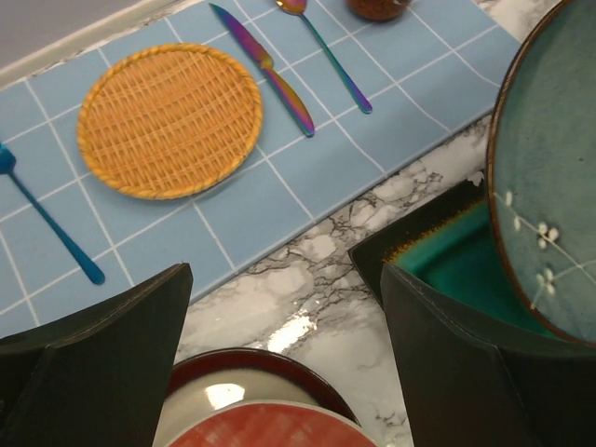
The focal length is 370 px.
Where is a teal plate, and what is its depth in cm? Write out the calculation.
Pixel: (541, 162)
Endpoints: (541, 21), (541, 321)
Size in the image = 321 - 21 = 300 px
Actual size: about 15.6 cm
Distance from the camera = focal length * actual size / size in the image = 370 * 15.6 / 300 = 19.2 cm
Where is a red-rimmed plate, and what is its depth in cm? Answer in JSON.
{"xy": [211, 381], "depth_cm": 28.1}
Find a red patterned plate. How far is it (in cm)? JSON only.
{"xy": [274, 423], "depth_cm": 25.1}
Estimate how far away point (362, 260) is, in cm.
30.1
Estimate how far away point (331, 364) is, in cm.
29.6
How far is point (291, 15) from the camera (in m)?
0.421
